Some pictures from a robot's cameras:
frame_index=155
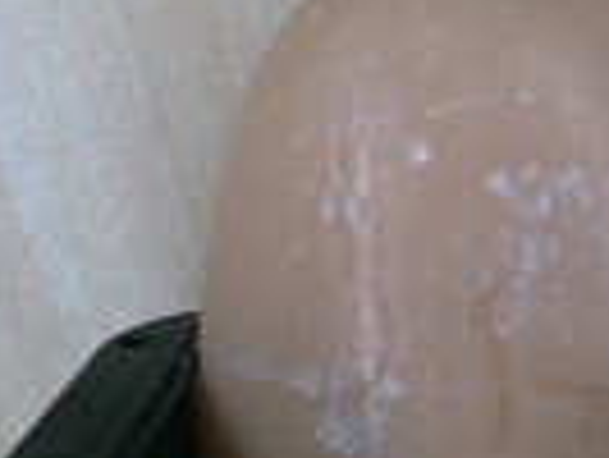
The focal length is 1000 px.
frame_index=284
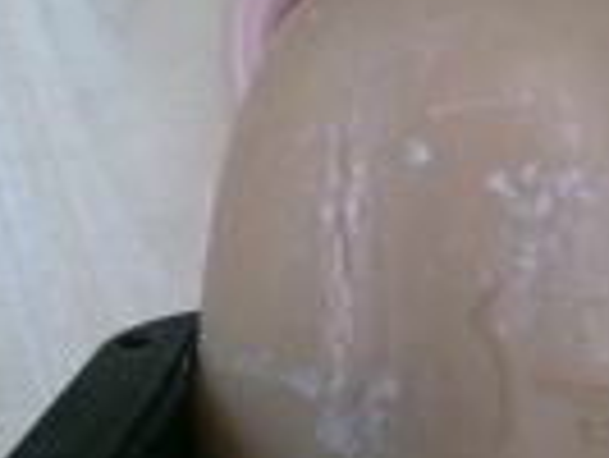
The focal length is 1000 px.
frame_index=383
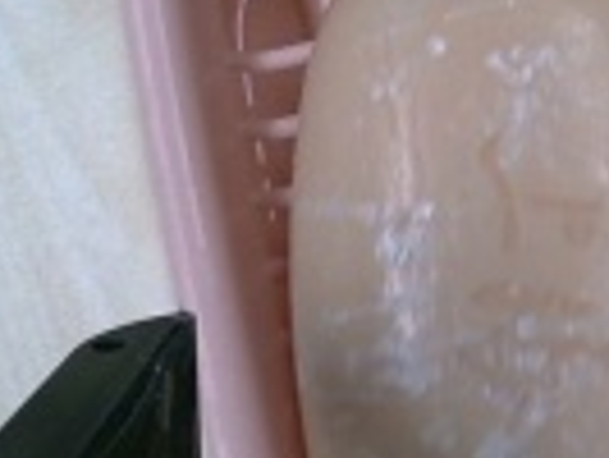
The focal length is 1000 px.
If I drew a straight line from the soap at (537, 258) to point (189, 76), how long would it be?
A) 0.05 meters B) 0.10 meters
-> A
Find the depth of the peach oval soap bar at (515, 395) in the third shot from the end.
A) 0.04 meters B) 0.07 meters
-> B
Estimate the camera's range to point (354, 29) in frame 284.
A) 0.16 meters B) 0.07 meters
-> B
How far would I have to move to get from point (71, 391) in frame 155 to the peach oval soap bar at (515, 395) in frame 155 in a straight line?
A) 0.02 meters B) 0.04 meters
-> B
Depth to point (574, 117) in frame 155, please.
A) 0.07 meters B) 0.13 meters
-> A
